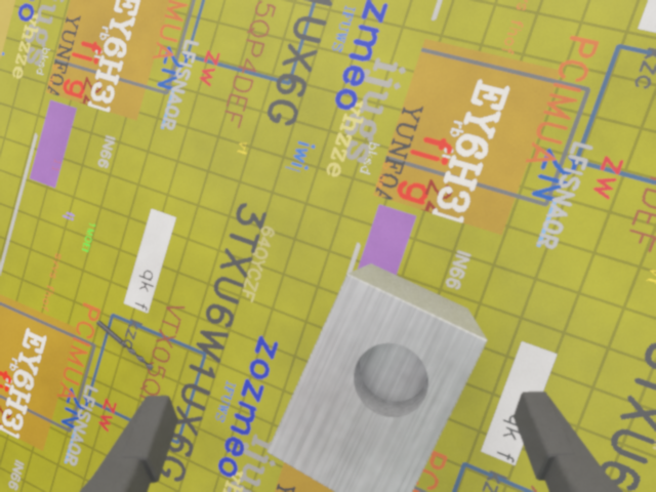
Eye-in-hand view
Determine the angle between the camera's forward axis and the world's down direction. 12 degrees
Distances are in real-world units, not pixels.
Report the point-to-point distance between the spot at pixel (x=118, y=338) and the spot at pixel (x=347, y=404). 177 mm
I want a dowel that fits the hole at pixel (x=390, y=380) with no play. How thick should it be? 28 mm
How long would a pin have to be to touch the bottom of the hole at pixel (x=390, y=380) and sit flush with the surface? 17 mm
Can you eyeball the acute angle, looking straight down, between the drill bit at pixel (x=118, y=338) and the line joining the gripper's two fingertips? 37 degrees
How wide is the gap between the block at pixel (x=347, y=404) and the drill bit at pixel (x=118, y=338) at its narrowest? 103 mm
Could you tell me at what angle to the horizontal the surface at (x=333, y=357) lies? 0 degrees
